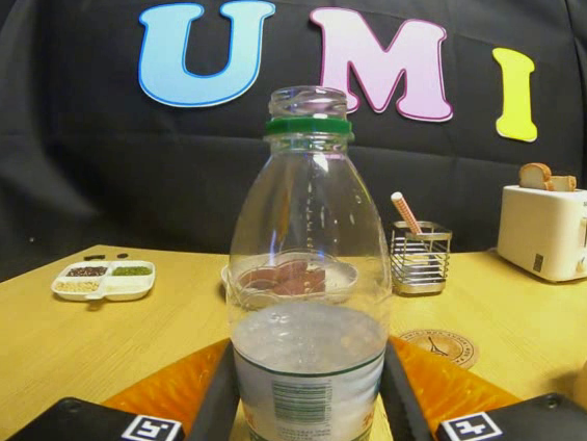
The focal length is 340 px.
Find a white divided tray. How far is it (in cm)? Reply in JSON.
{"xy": [115, 287], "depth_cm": 37.2}
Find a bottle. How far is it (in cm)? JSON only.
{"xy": [310, 268], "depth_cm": 10.3}
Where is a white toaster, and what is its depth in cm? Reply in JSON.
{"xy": [550, 232], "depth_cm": 45.0}
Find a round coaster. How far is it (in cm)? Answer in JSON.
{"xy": [448, 344], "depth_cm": 28.8}
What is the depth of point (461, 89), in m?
0.740
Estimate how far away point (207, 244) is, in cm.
65.7
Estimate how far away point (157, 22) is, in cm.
59.0
